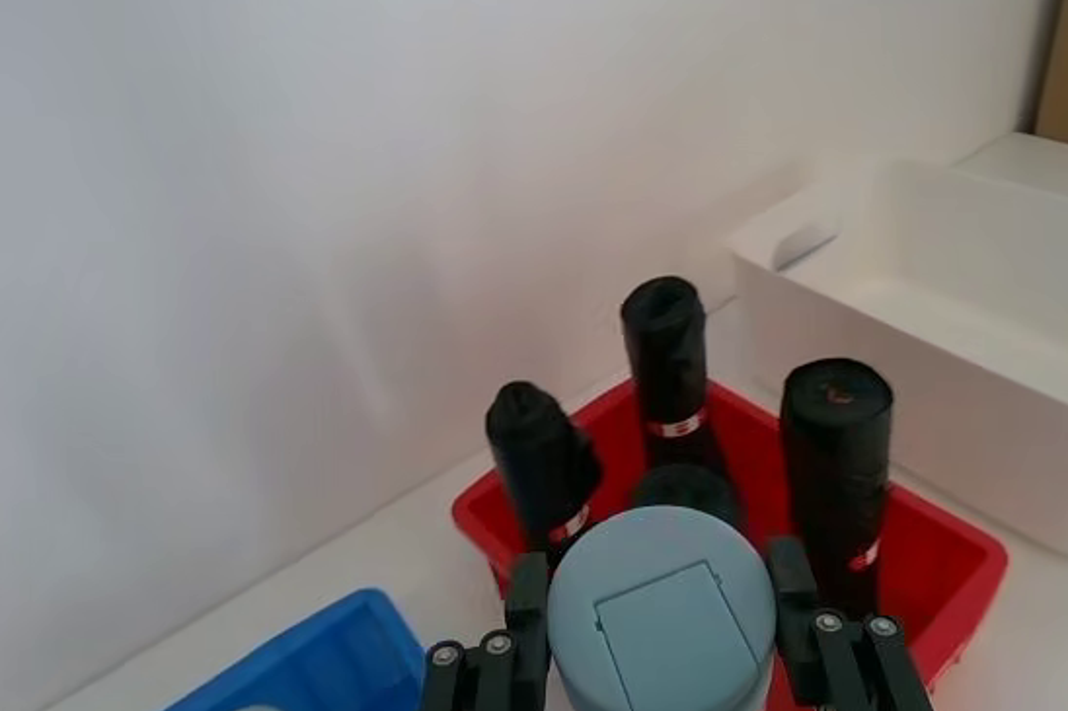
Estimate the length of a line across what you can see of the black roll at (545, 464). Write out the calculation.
True size ≈ 4.4 cm
Endpoints: (503, 482), (591, 445)
Size in pixels = sqrt((591 - 503)^2 + (482 - 445)^2) = 95 px
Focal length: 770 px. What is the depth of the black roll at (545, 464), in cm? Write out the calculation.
Depth = focal length * true size / size in pixels = 770 * 4.4 / 95 = 35.7 cm
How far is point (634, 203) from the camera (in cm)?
56.5
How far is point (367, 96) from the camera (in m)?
0.411
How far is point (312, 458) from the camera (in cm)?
47.4
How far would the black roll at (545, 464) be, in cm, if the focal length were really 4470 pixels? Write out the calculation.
Depth = focal length * true size / size in pixels = 4470 * 4.4 / 95 = 207.0 cm
